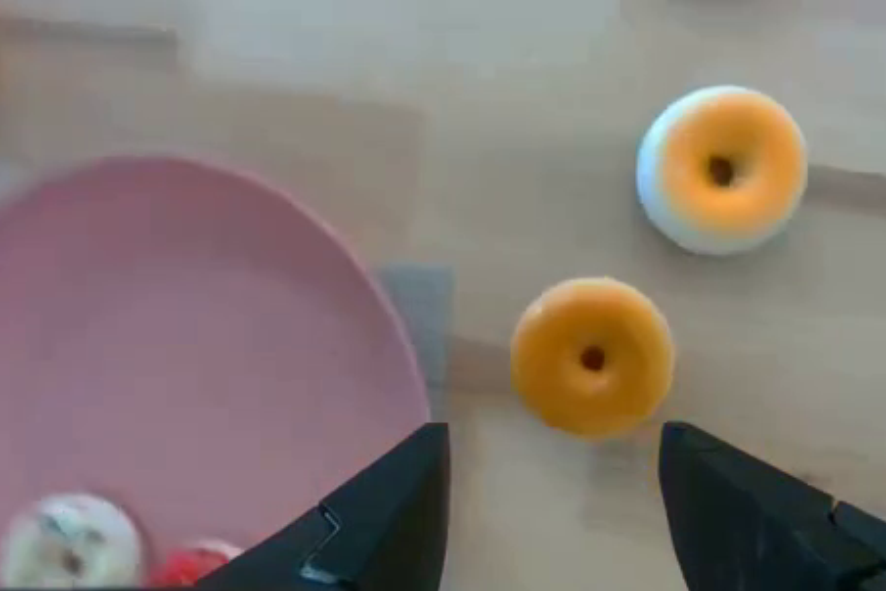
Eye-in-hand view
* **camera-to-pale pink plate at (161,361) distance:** 0.230 m
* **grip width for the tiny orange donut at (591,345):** 0.048 m
